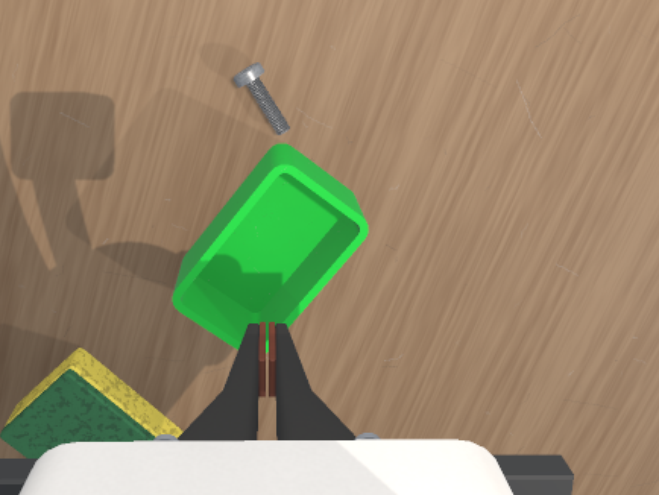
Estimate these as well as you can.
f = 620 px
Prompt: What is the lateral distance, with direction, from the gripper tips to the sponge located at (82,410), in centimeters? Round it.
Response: left: 10 centimeters

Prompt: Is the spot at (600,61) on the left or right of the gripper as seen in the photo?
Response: right

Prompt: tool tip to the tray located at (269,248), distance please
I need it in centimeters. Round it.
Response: 16 centimeters

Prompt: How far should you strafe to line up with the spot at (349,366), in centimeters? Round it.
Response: right: 5 centimeters

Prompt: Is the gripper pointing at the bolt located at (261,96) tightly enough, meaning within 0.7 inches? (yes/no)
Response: no

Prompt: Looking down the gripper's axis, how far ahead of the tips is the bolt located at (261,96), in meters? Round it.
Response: 0.14 meters

